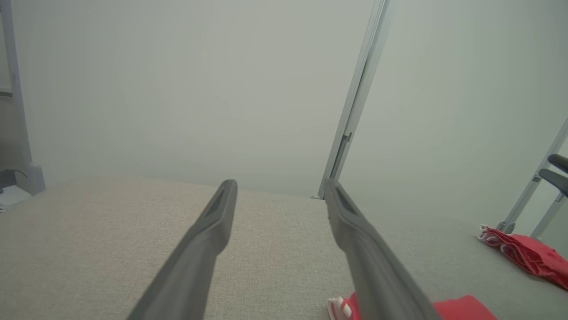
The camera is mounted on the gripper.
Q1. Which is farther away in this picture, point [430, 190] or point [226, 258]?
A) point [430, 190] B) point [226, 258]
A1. A) point [430, 190]

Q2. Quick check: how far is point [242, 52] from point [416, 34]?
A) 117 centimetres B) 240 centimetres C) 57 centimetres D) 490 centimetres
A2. C) 57 centimetres

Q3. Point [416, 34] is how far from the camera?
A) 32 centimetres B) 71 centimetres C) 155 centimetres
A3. B) 71 centimetres

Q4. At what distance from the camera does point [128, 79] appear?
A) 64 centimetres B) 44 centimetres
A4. A) 64 centimetres

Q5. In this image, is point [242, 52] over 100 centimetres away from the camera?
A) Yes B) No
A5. B) No

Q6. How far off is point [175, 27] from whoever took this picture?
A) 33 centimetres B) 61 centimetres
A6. B) 61 centimetres

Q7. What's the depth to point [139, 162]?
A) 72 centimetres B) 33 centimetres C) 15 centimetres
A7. A) 72 centimetres

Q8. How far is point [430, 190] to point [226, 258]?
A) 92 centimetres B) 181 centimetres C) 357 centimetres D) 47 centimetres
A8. A) 92 centimetres

